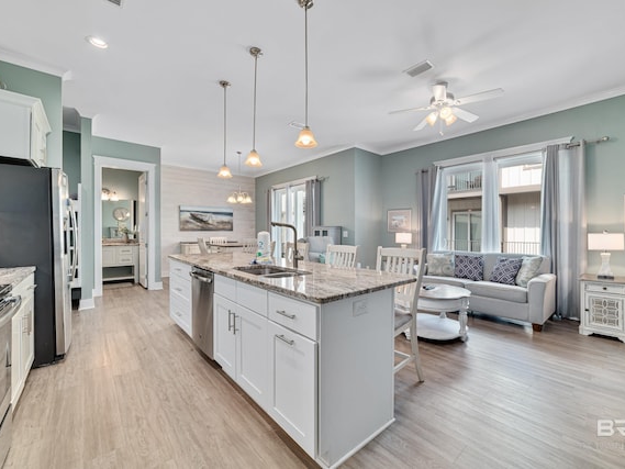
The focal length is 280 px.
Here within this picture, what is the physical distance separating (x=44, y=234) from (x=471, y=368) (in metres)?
3.89

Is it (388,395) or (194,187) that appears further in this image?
(194,187)

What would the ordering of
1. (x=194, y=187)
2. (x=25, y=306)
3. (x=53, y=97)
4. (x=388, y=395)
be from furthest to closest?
1. (x=194, y=187)
2. (x=53, y=97)
3. (x=25, y=306)
4. (x=388, y=395)

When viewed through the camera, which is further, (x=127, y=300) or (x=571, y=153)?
(x=127, y=300)

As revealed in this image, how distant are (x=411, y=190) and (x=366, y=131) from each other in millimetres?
1609

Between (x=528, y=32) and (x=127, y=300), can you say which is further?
(x=127, y=300)

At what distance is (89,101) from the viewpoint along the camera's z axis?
402 cm

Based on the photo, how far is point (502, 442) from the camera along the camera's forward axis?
63.1 inches

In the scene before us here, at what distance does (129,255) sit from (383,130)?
6.17 metres

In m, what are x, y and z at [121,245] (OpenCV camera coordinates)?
(-4.29, 0.25, 6.53)

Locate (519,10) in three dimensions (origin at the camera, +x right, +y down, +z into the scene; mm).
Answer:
(1655, -1792, 2221)

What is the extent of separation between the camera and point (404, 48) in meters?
2.73

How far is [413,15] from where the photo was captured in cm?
231

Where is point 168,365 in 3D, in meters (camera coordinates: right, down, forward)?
(-1.31, 1.19, 2.64)

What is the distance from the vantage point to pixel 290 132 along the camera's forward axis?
5.19 meters

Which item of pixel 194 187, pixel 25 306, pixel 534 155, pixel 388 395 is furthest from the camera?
pixel 194 187

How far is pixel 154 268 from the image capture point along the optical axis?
586 cm

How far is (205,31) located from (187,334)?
3.03 metres

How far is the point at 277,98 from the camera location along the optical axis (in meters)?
3.82

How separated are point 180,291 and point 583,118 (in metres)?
5.66

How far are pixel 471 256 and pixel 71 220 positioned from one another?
5.35 metres

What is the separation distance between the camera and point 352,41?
8.64ft

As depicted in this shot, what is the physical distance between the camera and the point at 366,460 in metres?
1.50
